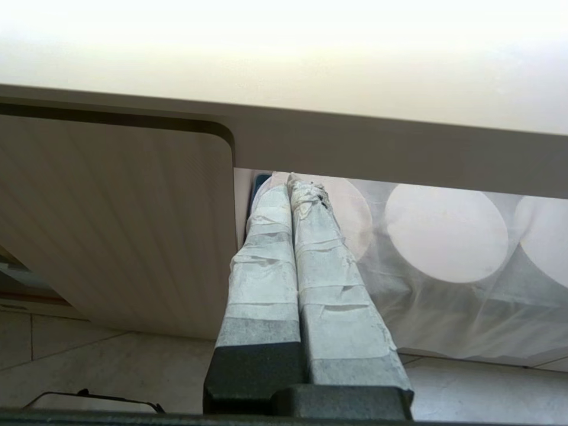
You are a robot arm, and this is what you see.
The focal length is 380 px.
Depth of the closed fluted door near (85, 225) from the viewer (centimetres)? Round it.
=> That's 51 cm.
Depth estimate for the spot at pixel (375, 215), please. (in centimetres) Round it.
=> 77 cm.
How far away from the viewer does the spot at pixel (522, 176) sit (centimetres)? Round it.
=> 38 cm or so.
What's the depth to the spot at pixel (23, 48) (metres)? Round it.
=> Roughly 0.33 m.
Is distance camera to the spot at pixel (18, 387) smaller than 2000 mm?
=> yes
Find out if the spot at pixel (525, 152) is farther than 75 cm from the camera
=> no
